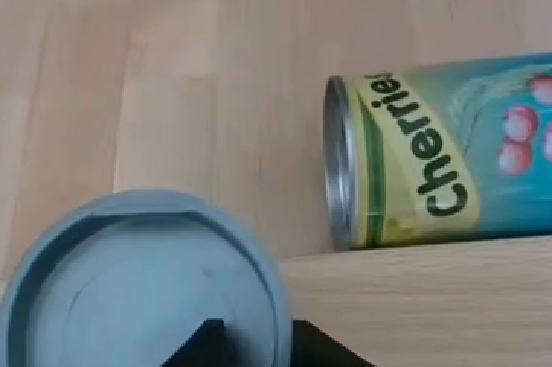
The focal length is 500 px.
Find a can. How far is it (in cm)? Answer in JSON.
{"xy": [526, 143], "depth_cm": 14.1}
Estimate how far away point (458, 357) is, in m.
0.148
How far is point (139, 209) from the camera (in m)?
0.104
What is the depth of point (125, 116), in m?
0.233
